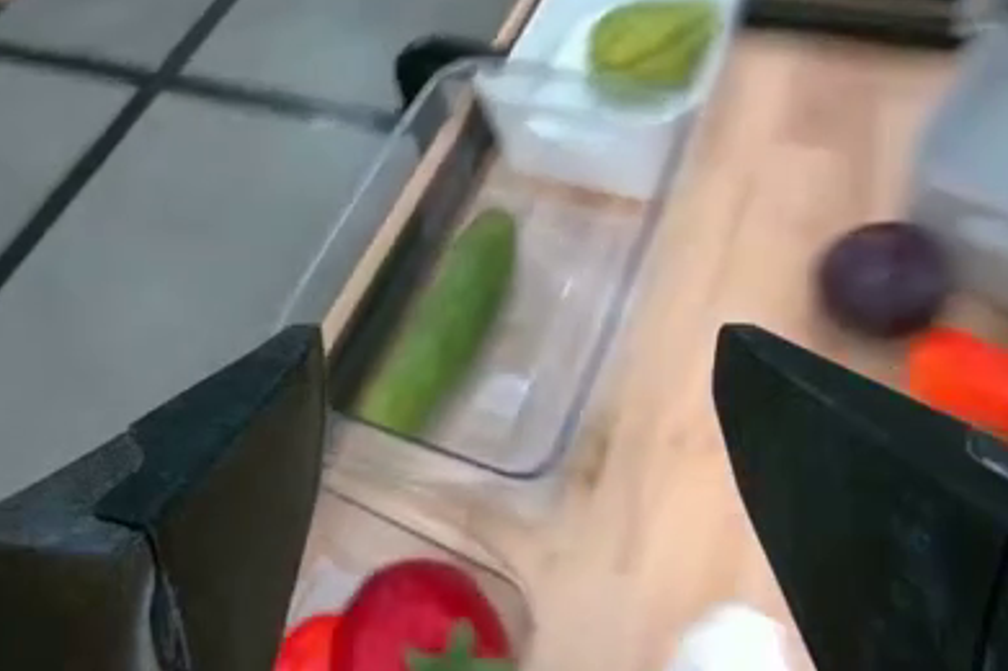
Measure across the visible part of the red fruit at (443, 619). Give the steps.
True size ≈ 5.7 cm
Edge pixels: (344, 619), (498, 619)
Size in the image = 498 - 344 = 154 px
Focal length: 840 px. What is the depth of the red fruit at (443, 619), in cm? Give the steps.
Distance from the camera = focal length · true size / size in the image = 840 · 5.7 / 154 = 31.1 cm
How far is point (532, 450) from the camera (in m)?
0.453
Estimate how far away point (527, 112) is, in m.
0.519
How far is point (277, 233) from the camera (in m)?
1.750
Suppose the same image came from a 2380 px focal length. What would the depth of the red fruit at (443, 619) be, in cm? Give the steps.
Distance from the camera = focal length · true size / size in the image = 2380 · 5.7 / 154 = 88.1 cm
